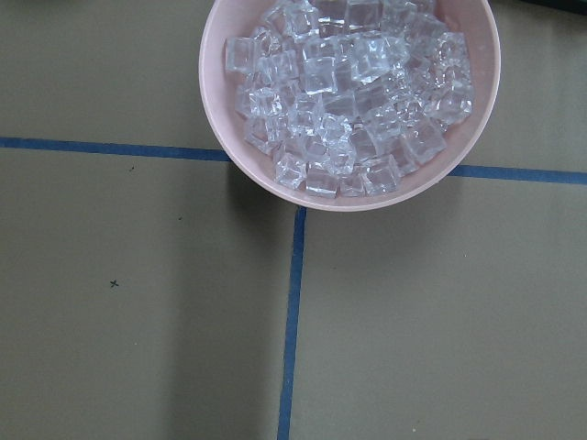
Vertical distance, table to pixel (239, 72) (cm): 6.2
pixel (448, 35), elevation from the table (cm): 6.8
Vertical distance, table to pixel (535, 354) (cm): 0.0
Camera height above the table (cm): 38.1
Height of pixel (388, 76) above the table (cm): 6.4
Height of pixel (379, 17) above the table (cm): 6.4
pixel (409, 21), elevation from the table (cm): 6.7
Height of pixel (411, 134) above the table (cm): 6.0
